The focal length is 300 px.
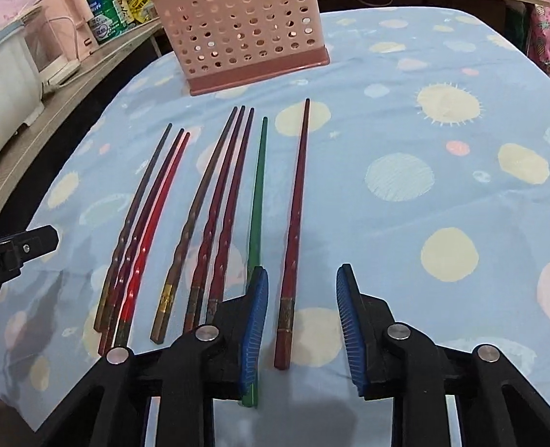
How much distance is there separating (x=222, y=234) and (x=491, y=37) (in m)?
0.462

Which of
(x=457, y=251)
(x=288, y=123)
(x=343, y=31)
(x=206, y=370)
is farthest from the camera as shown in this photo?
(x=343, y=31)

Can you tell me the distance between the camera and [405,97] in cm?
24.4

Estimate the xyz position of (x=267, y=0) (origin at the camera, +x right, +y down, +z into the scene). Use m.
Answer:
(-0.014, -0.236, 0.257)

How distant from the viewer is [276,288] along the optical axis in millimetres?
174

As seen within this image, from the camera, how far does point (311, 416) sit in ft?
0.412

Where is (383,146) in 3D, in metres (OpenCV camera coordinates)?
(0.083, -0.059, 0.216)

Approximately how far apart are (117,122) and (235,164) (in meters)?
0.264

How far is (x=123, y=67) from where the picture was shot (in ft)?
1.711

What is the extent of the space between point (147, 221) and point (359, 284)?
0.579 ft

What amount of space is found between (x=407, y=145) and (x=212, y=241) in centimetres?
16.2

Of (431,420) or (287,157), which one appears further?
(287,157)

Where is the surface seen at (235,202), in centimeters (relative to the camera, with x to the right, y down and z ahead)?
(-2.9, -1.5, 22.2)

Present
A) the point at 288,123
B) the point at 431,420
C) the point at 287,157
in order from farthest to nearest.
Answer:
the point at 288,123 > the point at 287,157 > the point at 431,420

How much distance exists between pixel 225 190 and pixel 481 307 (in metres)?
0.196

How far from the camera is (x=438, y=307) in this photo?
0.453 feet

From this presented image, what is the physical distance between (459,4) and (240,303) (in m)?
0.903

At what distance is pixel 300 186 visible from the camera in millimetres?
213

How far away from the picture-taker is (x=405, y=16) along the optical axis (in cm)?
38.6

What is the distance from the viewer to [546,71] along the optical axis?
0.517 metres

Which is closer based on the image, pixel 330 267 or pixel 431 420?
pixel 431 420

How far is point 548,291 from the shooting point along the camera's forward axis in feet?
0.378

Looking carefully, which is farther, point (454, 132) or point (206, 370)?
point (454, 132)
